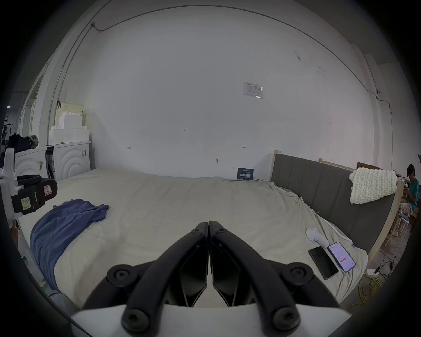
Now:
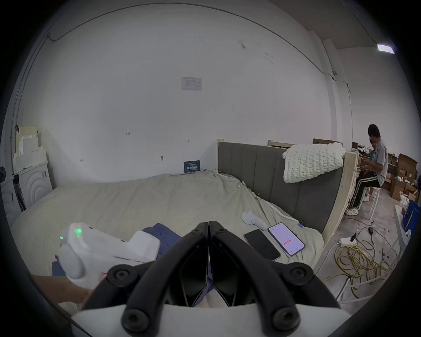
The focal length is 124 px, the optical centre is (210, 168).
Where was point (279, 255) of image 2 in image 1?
[337, 271]
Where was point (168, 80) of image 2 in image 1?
[230, 83]
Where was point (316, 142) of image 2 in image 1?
[360, 166]
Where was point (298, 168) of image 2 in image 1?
[364, 190]
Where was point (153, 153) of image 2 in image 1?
[209, 154]
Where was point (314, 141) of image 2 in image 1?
[358, 165]
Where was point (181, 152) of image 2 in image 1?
[236, 158]
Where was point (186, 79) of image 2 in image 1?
[247, 84]
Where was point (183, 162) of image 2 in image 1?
[237, 169]
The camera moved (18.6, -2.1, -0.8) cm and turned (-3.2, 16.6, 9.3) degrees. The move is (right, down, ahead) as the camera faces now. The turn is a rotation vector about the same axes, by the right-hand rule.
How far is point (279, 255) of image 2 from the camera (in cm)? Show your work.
Match in image 1: (337, 271)
Lens distortion: too large to triangulate
Depth: about 31.3 cm
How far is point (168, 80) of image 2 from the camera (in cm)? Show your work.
Match in image 1: (230, 83)
Lens distortion: too large to triangulate
Depth: about 104.2 cm
